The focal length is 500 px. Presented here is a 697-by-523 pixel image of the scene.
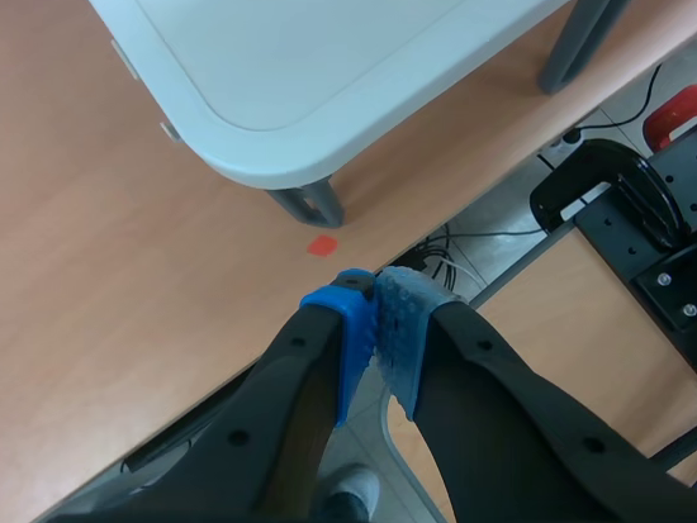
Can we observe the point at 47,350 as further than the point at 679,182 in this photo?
Yes

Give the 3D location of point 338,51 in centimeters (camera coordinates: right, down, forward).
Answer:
(-0.5, -10.5, 25.0)

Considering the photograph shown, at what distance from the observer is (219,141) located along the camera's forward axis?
0.245 metres

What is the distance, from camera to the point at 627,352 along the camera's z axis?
41.7cm

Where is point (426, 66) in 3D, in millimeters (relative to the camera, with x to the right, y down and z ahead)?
(38, -95, 246)

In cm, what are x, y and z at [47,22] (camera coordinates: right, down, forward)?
(-33.5, -26.7, 54.5)

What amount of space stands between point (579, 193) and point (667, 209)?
0.096 m

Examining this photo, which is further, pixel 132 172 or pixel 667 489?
pixel 132 172

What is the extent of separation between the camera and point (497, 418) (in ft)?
0.268

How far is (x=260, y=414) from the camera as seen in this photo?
7.3 centimetres

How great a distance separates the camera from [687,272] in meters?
0.400

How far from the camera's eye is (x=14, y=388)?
48.6 cm

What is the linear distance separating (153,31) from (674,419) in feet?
1.528

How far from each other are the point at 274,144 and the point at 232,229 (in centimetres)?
25.3

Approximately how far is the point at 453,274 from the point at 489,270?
8.1cm

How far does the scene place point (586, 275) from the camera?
42.8cm

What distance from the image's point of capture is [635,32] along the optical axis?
45.8 cm

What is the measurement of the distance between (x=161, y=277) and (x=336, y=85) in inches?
12.45

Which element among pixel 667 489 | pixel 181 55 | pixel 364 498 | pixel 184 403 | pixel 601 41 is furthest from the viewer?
pixel 364 498

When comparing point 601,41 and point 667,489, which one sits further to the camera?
point 601,41

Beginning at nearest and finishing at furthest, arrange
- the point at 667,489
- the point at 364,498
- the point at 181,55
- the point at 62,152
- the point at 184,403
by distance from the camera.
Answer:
the point at 667,489
the point at 181,55
the point at 184,403
the point at 62,152
the point at 364,498

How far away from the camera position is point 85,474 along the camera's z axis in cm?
46.8

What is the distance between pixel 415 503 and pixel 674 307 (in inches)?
33.66
